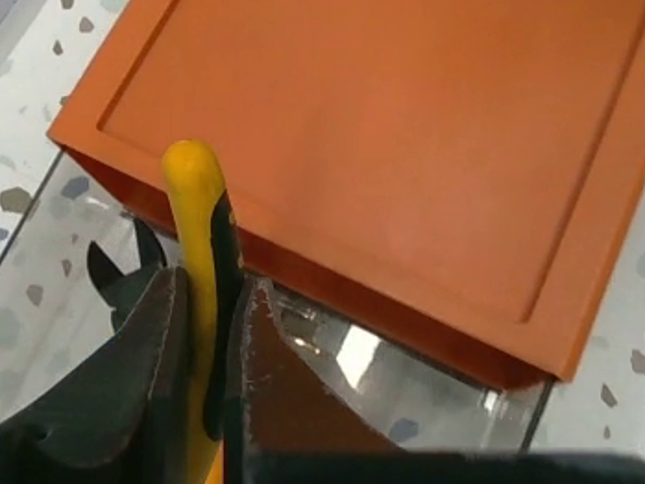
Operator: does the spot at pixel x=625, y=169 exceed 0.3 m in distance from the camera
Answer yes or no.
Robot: No.
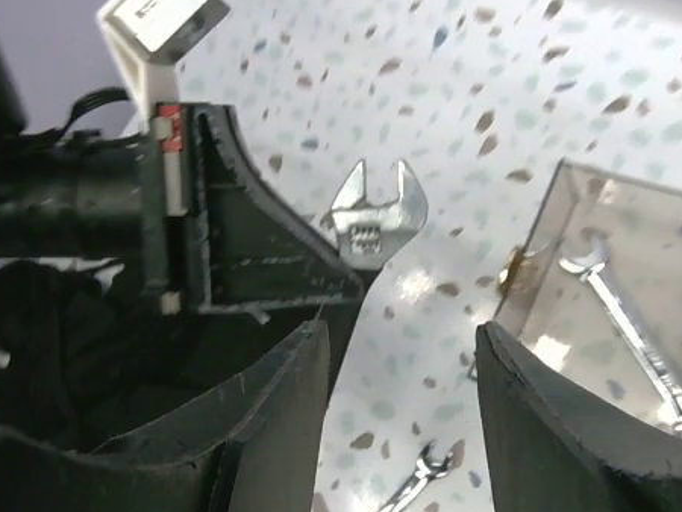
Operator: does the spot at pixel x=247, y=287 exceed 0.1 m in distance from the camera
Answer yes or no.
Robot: Yes.
